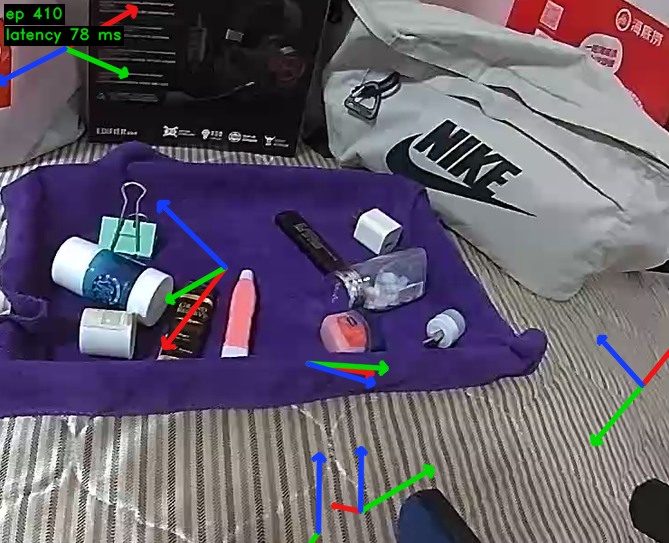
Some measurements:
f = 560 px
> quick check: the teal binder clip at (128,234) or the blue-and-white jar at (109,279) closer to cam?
The blue-and-white jar.
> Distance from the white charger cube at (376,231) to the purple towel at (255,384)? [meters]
0.190m.
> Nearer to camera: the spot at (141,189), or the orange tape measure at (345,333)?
The orange tape measure at (345,333).
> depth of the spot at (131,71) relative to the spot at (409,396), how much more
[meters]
0.089m.
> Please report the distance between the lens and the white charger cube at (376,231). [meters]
0.456m.
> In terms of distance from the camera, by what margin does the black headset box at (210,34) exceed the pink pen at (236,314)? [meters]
0.096m.
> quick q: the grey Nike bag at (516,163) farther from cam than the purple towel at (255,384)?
Yes.
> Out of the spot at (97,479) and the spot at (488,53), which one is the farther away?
The spot at (488,53).
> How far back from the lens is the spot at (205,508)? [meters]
0.271m.
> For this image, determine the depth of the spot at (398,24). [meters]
0.454m.
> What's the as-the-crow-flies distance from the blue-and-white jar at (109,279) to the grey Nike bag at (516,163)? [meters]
0.348m.
